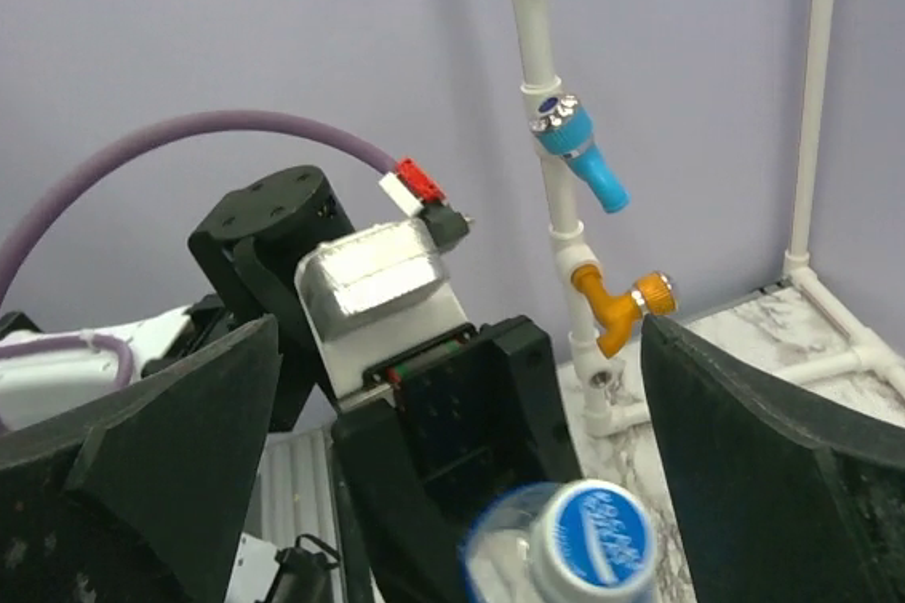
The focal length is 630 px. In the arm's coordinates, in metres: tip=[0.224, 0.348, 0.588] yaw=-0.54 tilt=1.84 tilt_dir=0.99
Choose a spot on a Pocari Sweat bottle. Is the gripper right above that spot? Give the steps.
Pocari Sweat bottle: at (558, 555)
Spot straight below the gripper: (508, 533)
Gap right in the image ≈ 0.016 m
Gap up in the image ≈ -0.027 m
Image right, in the arm's axes = (cos(yaw), sin(yaw)) = (cos(-0.54), sin(-0.54)) = (0.858, -0.514)
Image up, in the arm's axes = (-sin(yaw), cos(yaw)) = (0.514, 0.858)
Move = gap right × image right + gap up × image up = 0.016 × (0.858, -0.514) + (-0.027) × (0.514, 0.858) = (0.000, -0.031) m
New position = tip + move = (0.224, 0.348) + (0.000, -0.031) = (0.224, 0.317) m
Distance to move = √(0.000² + (-0.031)²) = 0.031 m
Lined up (within 0.02 m)? 0.031 ≥ 0.02, so no
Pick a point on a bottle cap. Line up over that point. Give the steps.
Bottle cap: at (594, 541)
Spot straight below the gripper: (508, 533)
Gap right in the image ≈ 0.025 m
Gap up in the image ≈ -0.024 m
Image right, in the arm's axes = (cos(yaw), sin(yaw)) = (cos(-0.54), sin(-0.54)) = (0.858, -0.514)
Image up, in the arm's axes = (-sin(yaw), cos(yaw)) = (0.514, 0.858)
Move = gap right × image right + gap up × image up = 0.025 × (0.858, -0.514) + (-0.024) × (0.514, 0.858) = (0.009, -0.033) m
New position = tip + move = (0.224, 0.348) + (0.009, -0.033) = (0.233, 0.315) m
Distance to move = √(0.009² + (-0.033)²) = 0.034 m
Lined up before moving (within 0.02 m)? 0.034 ≥ 0.02, so no
